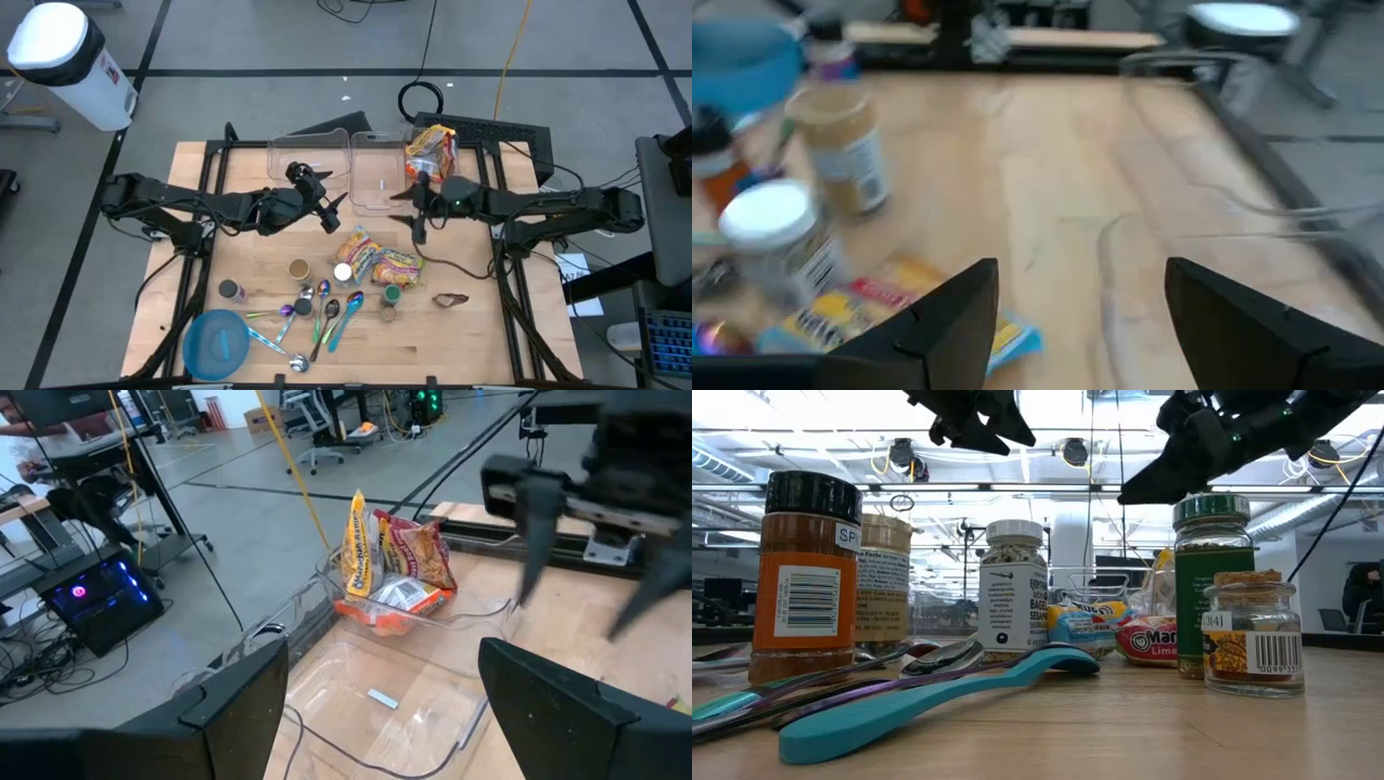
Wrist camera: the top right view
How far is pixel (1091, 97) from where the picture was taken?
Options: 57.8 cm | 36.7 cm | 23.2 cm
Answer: 57.8 cm
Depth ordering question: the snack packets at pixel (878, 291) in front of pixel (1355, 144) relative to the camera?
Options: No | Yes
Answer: Yes
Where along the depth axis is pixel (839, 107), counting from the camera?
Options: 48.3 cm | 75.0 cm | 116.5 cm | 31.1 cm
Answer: 31.1 cm
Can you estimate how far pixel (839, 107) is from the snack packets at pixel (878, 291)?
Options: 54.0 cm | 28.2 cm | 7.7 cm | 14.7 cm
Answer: 14.7 cm
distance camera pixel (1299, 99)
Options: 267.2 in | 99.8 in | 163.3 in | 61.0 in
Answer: 99.8 in
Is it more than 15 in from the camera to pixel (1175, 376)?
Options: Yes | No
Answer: No
